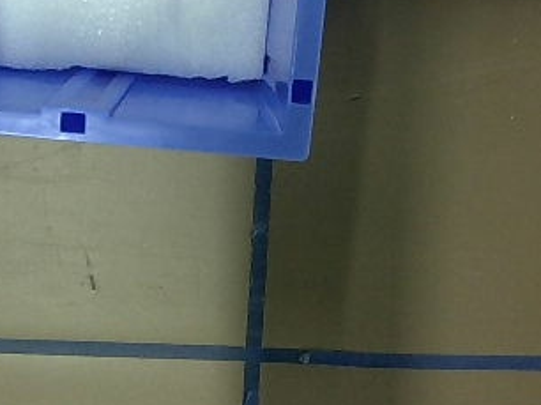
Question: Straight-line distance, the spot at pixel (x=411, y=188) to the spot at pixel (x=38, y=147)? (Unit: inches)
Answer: 9in

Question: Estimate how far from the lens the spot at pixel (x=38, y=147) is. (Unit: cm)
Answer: 48cm

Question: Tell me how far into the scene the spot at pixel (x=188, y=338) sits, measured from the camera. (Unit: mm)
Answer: 523mm

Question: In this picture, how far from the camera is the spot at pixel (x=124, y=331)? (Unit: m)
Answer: 0.52m

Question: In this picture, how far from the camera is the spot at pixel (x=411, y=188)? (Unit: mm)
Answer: 510mm

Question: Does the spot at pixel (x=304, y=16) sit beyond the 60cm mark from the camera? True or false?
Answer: false

